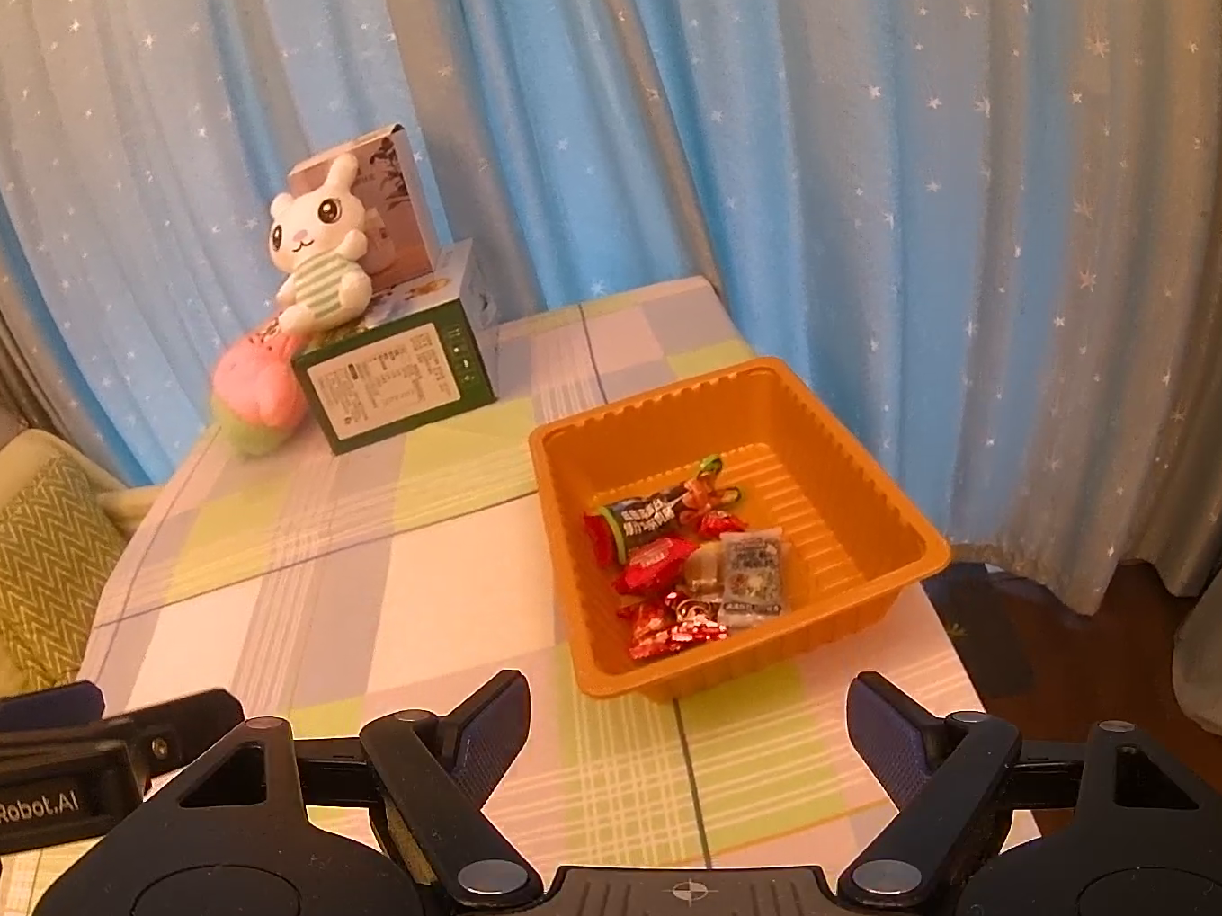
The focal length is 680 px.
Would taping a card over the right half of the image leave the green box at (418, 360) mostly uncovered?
yes
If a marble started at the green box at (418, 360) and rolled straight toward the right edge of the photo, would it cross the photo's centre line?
yes
